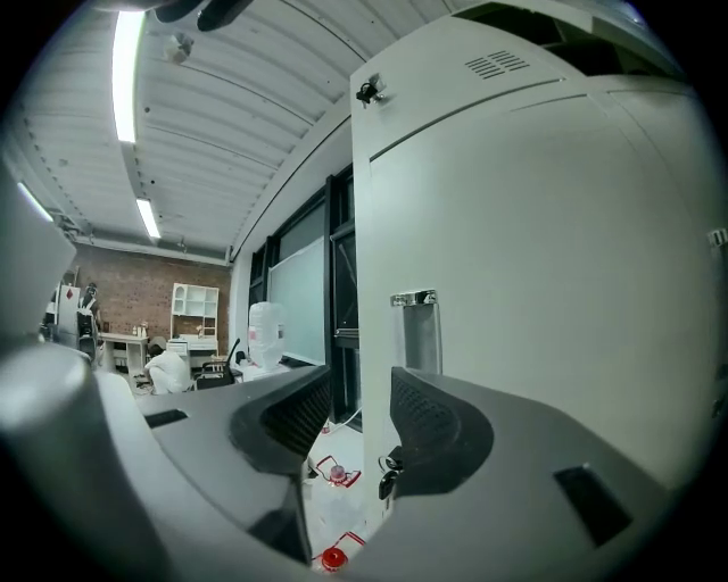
Looking through the camera, the spot at pixel (x=278, y=232) is about 2.56 meters away.
Looking through the camera, the spot at pixel (x=274, y=310) is about 1.17 meters away.
Looking through the camera, the spot at pixel (x=290, y=277) is about 2.06 meters away.
